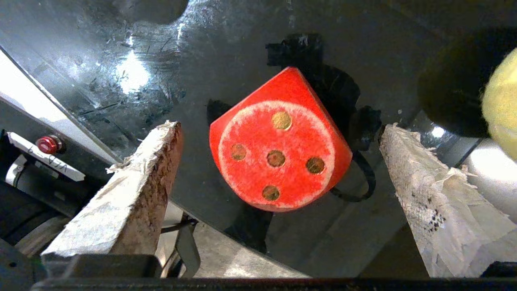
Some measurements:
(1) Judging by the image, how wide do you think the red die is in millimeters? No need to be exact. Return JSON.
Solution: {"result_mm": 46}
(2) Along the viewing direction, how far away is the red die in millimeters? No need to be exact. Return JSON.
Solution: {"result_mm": 96}
